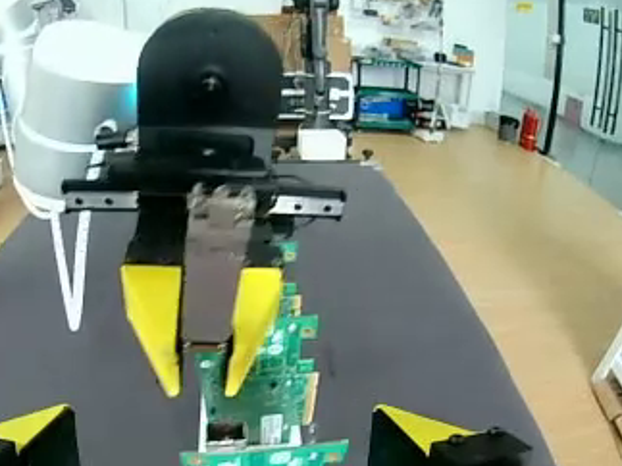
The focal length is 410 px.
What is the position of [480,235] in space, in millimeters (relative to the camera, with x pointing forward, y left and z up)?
(2162, -961, 1)

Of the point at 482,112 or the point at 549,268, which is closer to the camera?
the point at 549,268

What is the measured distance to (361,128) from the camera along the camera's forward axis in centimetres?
390.0

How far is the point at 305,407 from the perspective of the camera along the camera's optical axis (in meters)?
0.239

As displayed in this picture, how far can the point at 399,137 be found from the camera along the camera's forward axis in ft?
12.446

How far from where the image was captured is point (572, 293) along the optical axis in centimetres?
172.8

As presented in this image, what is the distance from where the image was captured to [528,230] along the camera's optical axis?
2.270 meters

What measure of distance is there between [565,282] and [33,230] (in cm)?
220.0

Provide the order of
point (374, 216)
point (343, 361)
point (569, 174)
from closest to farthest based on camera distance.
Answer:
point (343, 361) → point (374, 216) → point (569, 174)

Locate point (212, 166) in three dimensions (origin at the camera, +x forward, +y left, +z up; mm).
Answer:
(183, 45, 31)

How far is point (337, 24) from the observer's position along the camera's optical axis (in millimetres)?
2824

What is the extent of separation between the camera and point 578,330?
1490 millimetres

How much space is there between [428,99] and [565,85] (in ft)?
5.072

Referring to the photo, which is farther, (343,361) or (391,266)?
(391,266)

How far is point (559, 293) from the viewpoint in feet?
5.646

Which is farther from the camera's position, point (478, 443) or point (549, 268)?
point (549, 268)

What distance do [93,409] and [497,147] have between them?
13.873 feet

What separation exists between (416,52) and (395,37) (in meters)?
0.287

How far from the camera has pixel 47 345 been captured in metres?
0.356

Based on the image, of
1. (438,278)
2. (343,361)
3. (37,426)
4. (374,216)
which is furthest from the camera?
(374,216)

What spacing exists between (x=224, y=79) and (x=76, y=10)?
4293mm

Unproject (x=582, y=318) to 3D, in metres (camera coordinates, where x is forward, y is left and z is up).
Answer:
(1.558, -1.287, -0.350)

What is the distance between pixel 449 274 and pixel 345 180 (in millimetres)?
327
